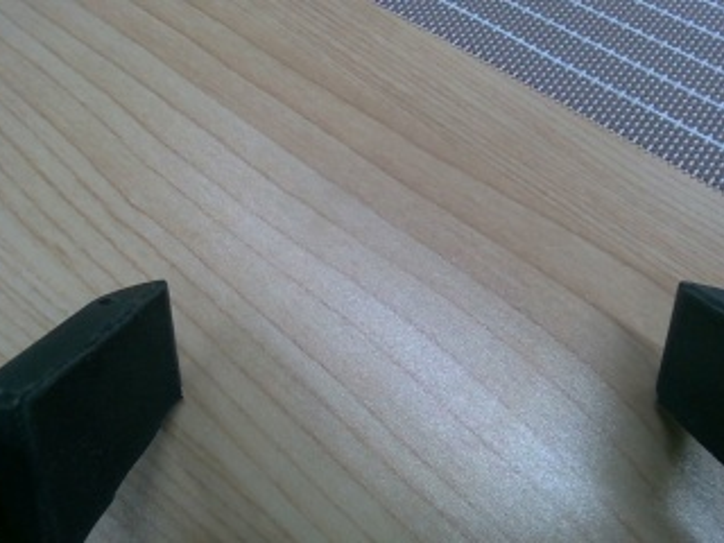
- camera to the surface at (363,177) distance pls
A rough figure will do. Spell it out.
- Twelve centimetres
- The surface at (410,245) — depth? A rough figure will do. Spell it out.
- Eleven centimetres
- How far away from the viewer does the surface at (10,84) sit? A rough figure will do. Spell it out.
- Thirteen centimetres
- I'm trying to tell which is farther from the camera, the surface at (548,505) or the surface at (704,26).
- The surface at (704,26)
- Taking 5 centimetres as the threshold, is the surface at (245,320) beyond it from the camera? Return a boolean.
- True
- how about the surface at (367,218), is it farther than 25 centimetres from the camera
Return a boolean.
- False
